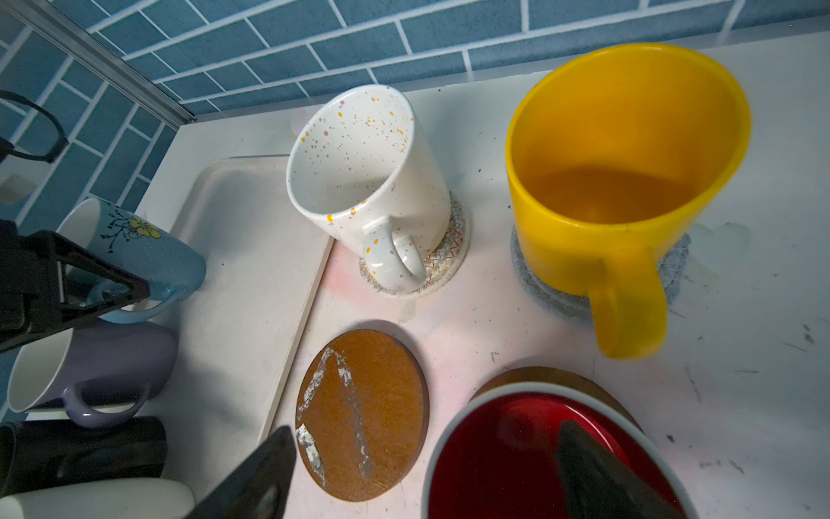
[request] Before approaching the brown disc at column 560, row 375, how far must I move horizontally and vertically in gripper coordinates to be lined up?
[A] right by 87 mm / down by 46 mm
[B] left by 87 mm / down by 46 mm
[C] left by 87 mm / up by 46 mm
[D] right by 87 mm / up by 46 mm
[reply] [A] right by 87 mm / down by 46 mm
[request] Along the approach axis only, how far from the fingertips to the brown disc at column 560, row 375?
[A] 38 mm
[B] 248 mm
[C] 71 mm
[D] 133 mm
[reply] [C] 71 mm
